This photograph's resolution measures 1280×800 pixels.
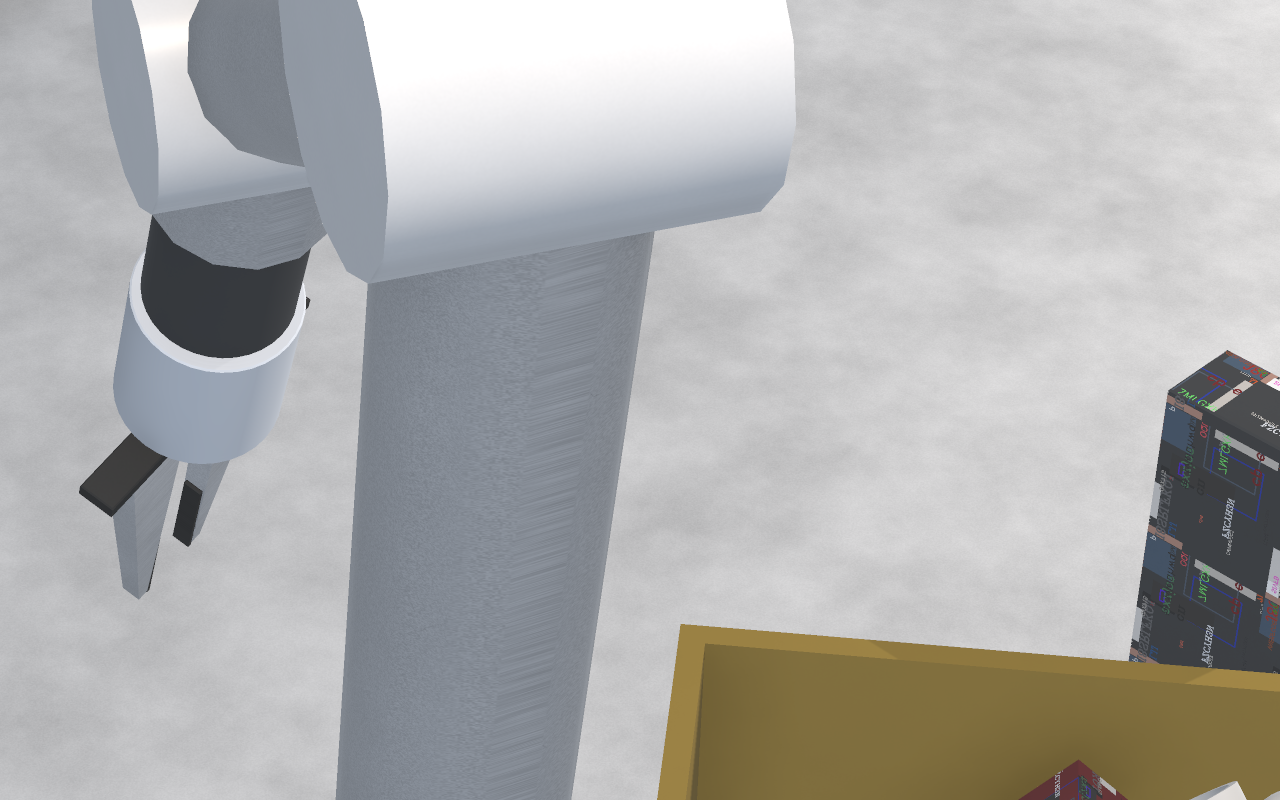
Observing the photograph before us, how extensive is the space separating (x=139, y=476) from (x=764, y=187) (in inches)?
19.26

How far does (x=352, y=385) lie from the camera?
5.431ft

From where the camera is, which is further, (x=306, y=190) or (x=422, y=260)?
(x=306, y=190)

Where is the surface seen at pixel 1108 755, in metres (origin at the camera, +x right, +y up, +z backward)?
(0.177, -0.134, -1.346)

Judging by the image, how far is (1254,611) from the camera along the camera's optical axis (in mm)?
1395

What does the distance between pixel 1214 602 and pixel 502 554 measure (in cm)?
66.1

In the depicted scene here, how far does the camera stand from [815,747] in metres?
1.358

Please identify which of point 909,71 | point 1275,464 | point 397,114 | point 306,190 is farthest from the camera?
point 909,71

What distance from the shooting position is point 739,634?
1337 mm

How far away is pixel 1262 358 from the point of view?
1.693 metres

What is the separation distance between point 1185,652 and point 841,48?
568 mm

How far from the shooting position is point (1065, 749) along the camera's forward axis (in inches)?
53.00

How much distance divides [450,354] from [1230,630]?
28.17 inches

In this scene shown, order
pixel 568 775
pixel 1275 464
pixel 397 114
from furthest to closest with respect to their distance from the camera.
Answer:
1. pixel 1275 464
2. pixel 568 775
3. pixel 397 114

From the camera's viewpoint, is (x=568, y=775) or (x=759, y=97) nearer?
(x=759, y=97)

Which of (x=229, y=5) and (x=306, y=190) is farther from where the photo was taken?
(x=306, y=190)

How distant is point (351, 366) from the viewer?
1.667 metres

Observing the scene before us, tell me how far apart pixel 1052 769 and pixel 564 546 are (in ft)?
1.907

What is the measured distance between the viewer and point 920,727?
134.7 cm

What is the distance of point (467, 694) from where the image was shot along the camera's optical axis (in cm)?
84.1

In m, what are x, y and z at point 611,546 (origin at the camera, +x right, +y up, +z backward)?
(-0.013, -0.064, -1.566)

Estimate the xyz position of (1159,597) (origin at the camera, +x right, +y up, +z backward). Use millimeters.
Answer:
(209, -79, -1431)

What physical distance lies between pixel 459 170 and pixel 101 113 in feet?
3.858
